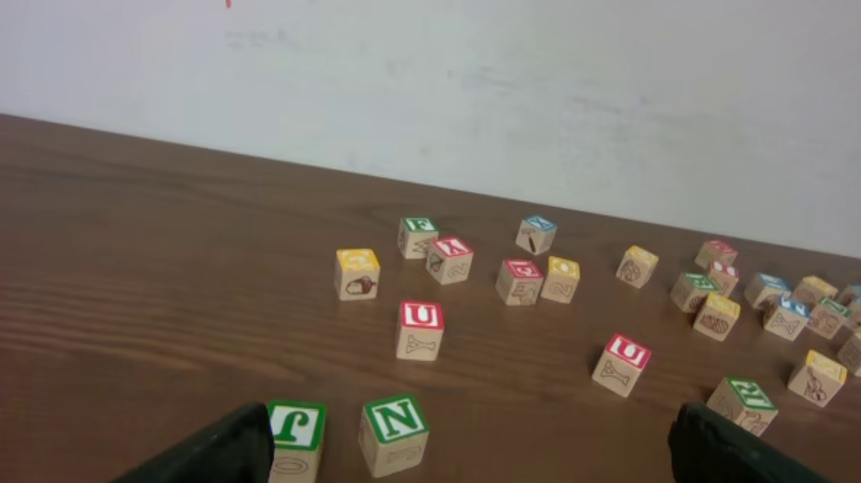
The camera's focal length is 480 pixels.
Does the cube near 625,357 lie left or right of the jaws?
right
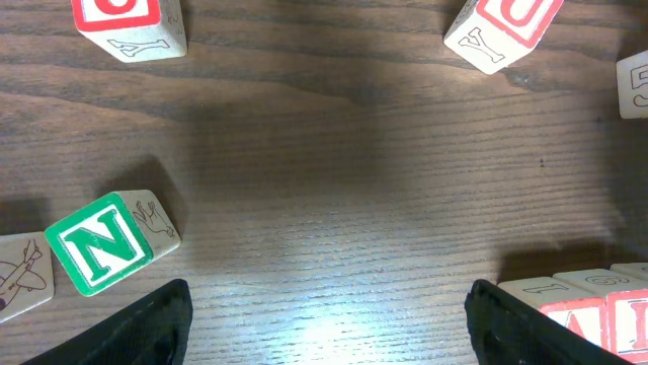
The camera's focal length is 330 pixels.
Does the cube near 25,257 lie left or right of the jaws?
left
